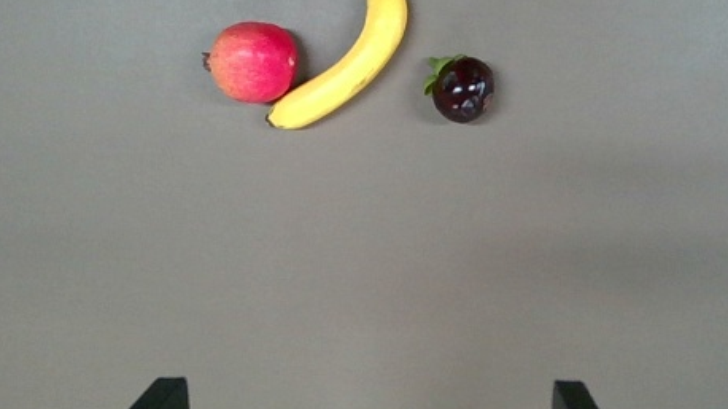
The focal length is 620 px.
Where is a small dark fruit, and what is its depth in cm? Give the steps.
Location: (461, 83)
Opposite edges: (425, 88), (493, 88)
Span in pixels = 493 - 425 = 68 px
Actual span ≈ 6.5 cm
Depth = focal length * actual span / span in pixels = 620 * 6.5 / 68 = 59.3 cm
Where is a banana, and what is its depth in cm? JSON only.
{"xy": [328, 91], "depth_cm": 58.2}
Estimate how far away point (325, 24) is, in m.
0.608
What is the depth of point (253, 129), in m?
0.629
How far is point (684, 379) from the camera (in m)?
0.652
